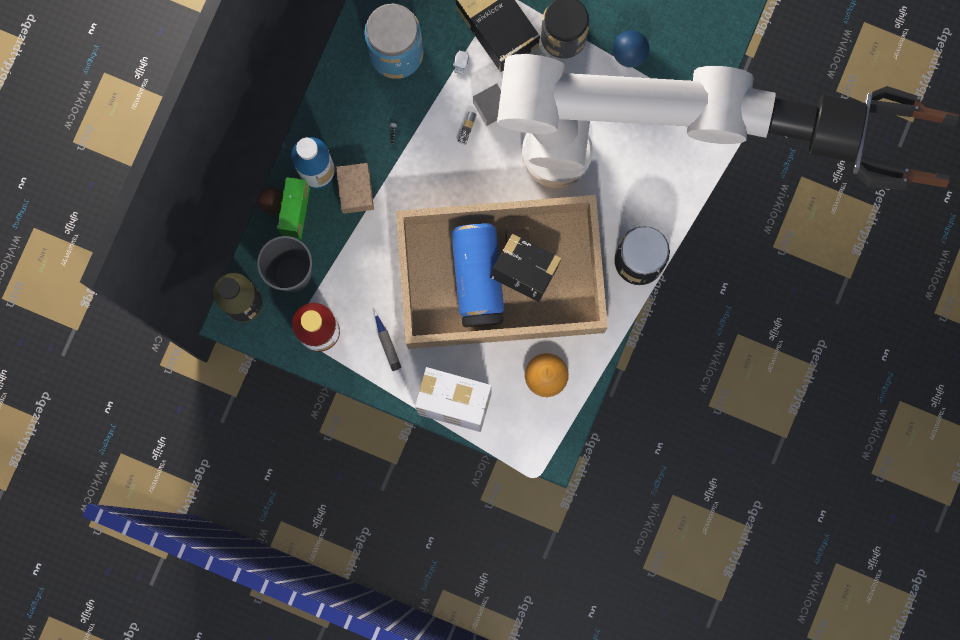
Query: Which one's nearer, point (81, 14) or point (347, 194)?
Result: Point (347, 194), I think.
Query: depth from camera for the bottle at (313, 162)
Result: About 2.7 m.
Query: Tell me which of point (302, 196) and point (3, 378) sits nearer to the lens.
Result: Going with point (302, 196).
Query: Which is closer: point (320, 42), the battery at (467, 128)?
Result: The battery at (467, 128), I think.
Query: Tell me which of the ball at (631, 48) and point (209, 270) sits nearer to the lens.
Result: The ball at (631, 48) is nearer the lens.
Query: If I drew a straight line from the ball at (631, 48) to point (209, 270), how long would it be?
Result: Close to 0.9 m.
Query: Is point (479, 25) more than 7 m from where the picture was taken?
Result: no
